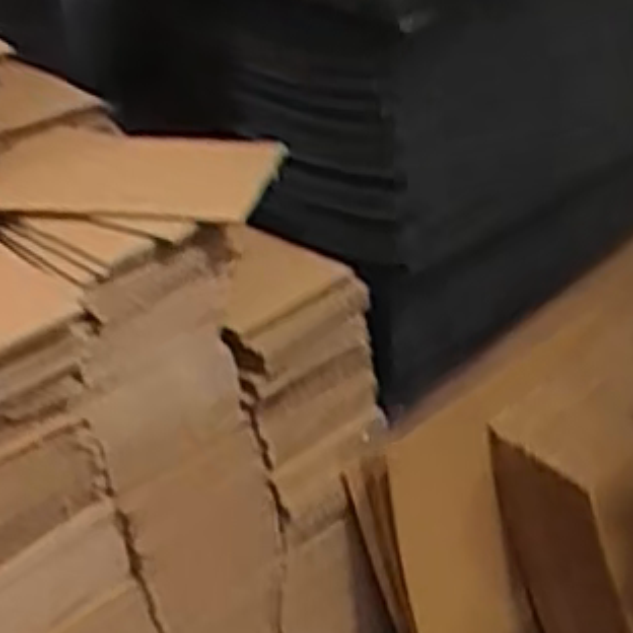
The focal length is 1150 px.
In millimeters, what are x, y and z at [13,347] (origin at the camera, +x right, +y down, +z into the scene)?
(-122, 13, 468)

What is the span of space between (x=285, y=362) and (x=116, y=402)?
0.101 m

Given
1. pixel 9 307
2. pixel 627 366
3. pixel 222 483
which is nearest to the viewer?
pixel 9 307

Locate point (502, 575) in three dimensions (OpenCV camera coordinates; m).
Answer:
(0.115, 0.159, 0.694)

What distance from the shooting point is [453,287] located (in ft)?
2.163

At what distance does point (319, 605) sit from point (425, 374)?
0.153 meters

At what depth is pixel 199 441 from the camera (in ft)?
1.821

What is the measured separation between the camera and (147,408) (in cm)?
52.9

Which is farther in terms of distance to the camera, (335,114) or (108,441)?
(335,114)

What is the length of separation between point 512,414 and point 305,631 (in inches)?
6.90

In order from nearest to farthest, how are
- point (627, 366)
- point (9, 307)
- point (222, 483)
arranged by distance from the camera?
point (9, 307)
point (222, 483)
point (627, 366)

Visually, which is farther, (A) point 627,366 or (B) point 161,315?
(A) point 627,366

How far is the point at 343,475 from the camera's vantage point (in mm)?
620

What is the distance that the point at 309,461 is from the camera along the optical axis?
1.994ft

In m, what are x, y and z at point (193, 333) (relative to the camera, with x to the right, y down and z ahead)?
(-0.057, 0.008, 0.539)

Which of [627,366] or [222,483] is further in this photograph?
[627,366]

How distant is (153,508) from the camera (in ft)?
1.776

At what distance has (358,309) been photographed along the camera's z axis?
0.611 m

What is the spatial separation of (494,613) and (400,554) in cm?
8.9

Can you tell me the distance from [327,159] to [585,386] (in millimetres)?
205

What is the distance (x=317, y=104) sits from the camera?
1.985 feet

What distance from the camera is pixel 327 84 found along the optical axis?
0.589 metres

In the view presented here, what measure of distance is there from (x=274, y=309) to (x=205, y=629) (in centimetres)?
17.1
